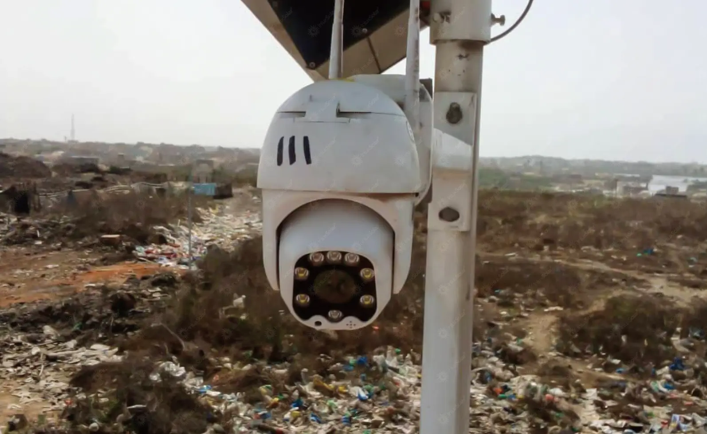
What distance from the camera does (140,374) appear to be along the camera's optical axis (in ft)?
13.4

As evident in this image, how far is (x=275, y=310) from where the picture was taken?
18.2 ft

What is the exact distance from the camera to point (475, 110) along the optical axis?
4.76 ft

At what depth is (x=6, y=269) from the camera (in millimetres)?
8000

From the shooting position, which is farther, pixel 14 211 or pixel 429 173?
pixel 14 211

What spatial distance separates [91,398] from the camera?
382 cm

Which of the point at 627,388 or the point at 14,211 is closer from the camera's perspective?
the point at 627,388

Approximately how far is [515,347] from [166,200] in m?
9.81

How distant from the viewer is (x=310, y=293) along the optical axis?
97 centimetres

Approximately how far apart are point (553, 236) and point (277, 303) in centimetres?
779

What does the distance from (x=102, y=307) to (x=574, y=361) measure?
461 cm

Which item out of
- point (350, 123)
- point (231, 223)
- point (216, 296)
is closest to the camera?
point (350, 123)

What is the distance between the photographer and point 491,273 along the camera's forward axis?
8078 mm

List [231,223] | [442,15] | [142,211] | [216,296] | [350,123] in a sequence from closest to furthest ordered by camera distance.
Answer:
[350,123] → [442,15] → [216,296] → [142,211] → [231,223]

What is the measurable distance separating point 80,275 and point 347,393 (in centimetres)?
496

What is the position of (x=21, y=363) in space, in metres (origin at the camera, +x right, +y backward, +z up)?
(-2.67, -4.75, -1.18)

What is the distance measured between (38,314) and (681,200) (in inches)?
817

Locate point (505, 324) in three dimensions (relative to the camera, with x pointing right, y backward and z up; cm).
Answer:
(163, -630, -115)

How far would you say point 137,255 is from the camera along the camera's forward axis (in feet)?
29.5

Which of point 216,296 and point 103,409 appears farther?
point 216,296

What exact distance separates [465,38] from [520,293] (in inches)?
257

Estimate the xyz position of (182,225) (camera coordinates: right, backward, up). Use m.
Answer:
(-3.29, -11.31, -0.17)

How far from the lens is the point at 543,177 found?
143ft
